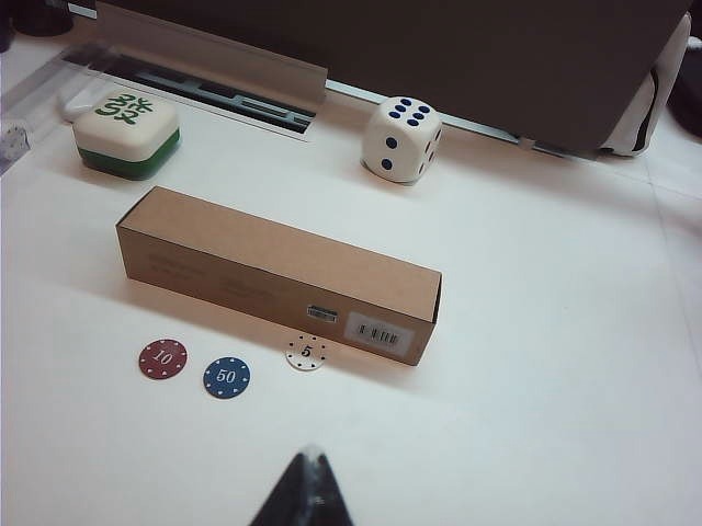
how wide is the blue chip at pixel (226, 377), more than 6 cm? No
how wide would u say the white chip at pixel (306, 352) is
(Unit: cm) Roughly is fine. Approx. 4 cm
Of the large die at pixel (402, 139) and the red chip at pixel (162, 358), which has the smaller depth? The red chip
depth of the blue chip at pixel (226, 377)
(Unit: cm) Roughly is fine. Approx. 43 cm
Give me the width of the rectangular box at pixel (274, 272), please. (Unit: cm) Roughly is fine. Approx. 9 cm
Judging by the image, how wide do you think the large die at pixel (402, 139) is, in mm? Approx. 98 mm
